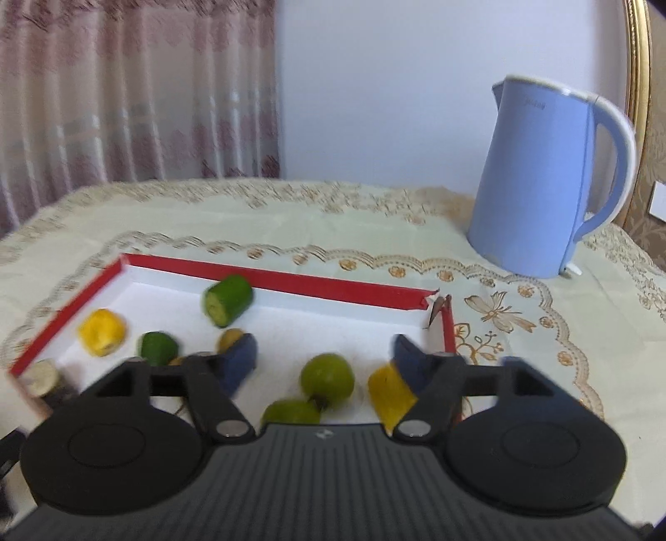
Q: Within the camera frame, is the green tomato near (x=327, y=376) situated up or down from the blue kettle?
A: down
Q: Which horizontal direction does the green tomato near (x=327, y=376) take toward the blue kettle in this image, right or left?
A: right
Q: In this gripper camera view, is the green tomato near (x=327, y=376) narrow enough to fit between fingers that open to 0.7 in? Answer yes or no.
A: No.
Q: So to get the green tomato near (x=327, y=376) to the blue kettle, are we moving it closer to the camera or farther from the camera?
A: farther
